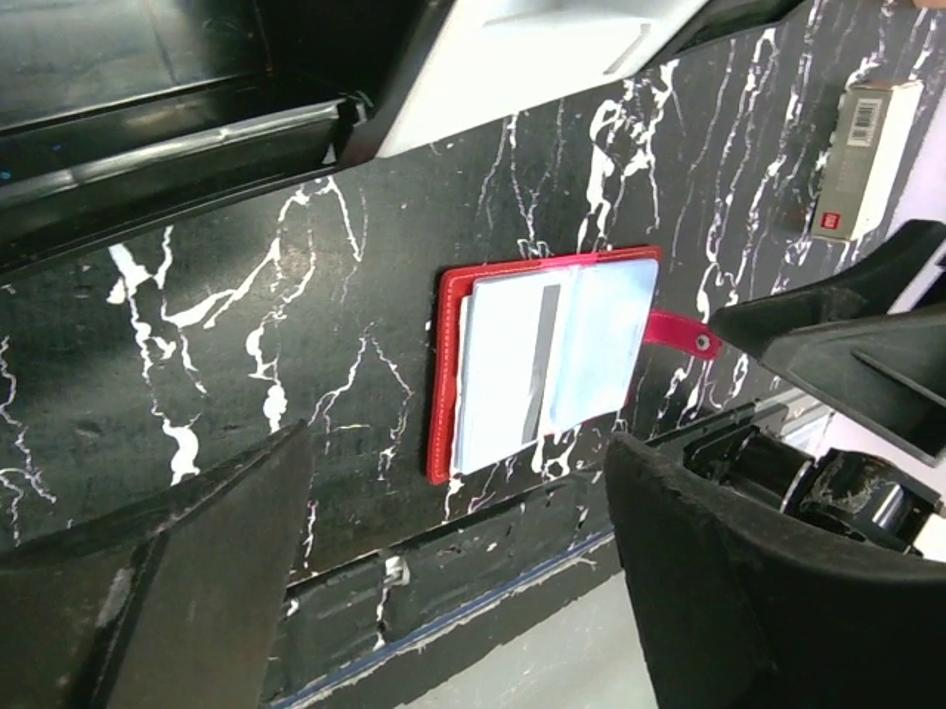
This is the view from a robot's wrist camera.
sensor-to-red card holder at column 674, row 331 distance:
13.9 inches
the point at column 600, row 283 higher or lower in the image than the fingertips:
higher
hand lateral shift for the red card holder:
5.1 inches right
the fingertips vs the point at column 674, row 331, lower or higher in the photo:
lower
